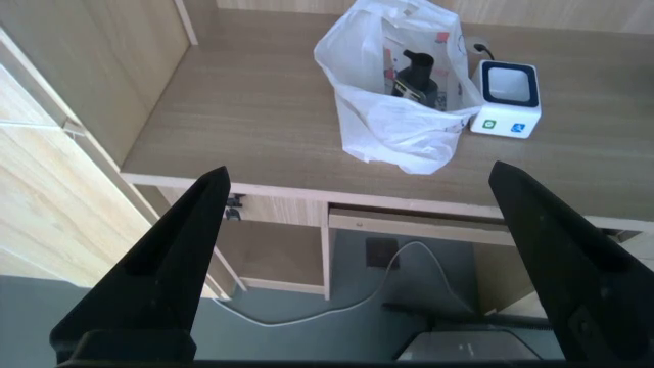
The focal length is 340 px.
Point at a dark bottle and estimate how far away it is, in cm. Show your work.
Position in the image: (414, 87)
Edge pixels: (399, 72), (436, 82)
Size in the image = √((436 - 399)² + (82 - 72)²) = 38 px
True size ≈ 5.2 cm
Distance from the camera = focal length · true size / size in the image = 340 · 5.2 / 38 = 46.5 cm
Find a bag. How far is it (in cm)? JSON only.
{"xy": [401, 133], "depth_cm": 45.0}
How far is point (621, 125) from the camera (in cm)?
56.0
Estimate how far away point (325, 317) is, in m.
1.037
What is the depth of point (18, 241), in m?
0.753
